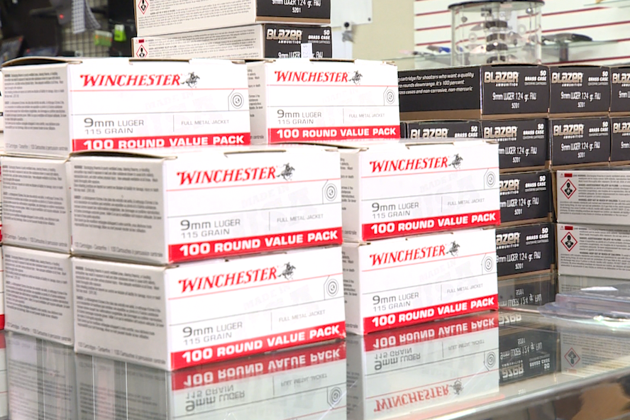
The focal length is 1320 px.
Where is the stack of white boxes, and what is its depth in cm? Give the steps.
Location: (418, 232)
Endpoints: (394, 327), (440, 142)
Size in the image = √((440 - 394)² + (327 - 142)²) = 191 px
Physical size ≈ 13.4 cm
Depth = focal length · physical size / size in the image = 1320 · 13.4 / 191 = 92.6 cm
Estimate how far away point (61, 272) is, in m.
0.886
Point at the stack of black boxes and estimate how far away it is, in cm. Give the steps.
Location: (520, 158)
Endpoints: (462, 69), (552, 301)
Size in the image = √((552 - 462)² + (301 - 69)²) = 249 px
Physical size ≈ 22.4 cm
Depth = focal length · physical size / size in the image = 1320 · 22.4 / 249 = 118.7 cm
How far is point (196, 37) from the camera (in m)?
1.120
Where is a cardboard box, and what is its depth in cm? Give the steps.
Location: (208, 306)
Endpoints: (76, 317), (343, 296)
Size in the image = √((343 - 76)² + (317 - 296)²) = 268 px
Physical size ≈ 17.0 cm
Depth = focal length · physical size / size in the image = 1320 · 17.0 / 268 = 83.7 cm
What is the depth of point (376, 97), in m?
1.030
